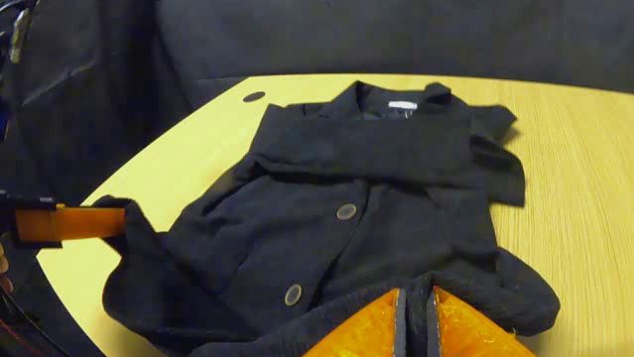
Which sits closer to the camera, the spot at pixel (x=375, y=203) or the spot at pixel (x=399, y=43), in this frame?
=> the spot at pixel (x=375, y=203)
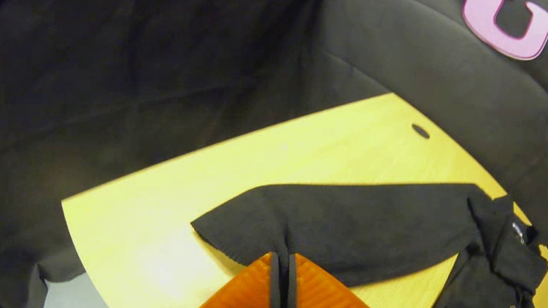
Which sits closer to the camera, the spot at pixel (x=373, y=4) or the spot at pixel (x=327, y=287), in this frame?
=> the spot at pixel (x=327, y=287)
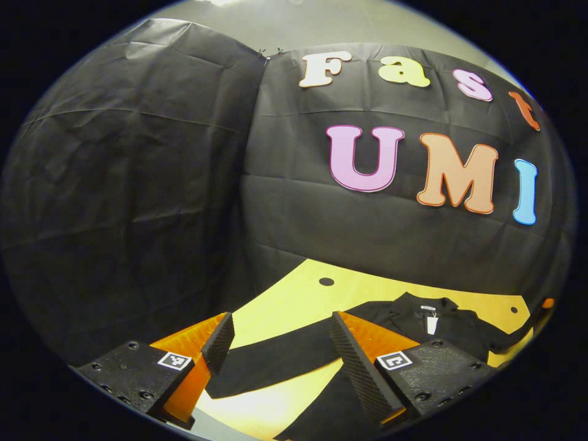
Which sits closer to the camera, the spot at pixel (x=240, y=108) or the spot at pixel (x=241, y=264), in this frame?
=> the spot at pixel (x=240, y=108)
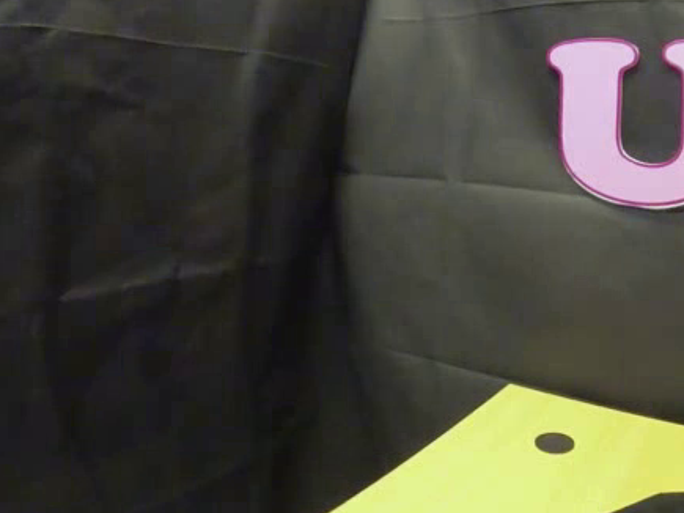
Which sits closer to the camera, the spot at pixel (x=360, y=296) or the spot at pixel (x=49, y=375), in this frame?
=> the spot at pixel (x=49, y=375)
